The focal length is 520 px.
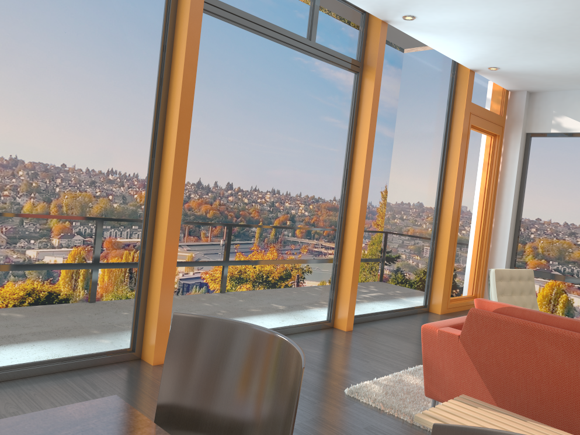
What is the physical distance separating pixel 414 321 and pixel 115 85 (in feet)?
14.0

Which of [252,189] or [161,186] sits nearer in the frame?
[161,186]

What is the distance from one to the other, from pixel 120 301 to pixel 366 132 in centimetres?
290

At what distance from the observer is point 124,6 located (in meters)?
3.45

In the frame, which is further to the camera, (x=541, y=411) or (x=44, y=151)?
(x=44, y=151)

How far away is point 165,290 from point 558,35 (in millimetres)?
4403

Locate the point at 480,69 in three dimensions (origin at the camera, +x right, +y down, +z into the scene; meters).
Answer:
(2.40, -1.86, 6.50)

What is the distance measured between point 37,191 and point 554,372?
308 centimetres

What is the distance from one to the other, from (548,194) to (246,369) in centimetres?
704

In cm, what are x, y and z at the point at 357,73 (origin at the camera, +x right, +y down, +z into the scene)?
(69, -146, 525)

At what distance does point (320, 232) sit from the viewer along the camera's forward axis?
513cm

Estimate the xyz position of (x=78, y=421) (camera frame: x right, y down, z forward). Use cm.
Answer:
(-51, 49, 125)

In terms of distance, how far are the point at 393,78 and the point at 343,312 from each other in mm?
2616

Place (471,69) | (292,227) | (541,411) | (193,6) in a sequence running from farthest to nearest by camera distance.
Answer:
(471,69) > (292,227) > (193,6) > (541,411)

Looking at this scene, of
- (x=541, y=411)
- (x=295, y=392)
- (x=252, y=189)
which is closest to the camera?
(x=295, y=392)

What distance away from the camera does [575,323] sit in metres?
2.58

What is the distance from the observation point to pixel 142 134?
3.65 metres

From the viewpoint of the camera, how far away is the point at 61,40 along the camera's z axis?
3.19 metres

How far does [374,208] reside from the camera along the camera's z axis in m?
5.74

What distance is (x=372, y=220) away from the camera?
574 cm

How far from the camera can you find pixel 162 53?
145 inches

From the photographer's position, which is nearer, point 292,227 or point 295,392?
point 295,392

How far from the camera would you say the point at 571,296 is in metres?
7.00
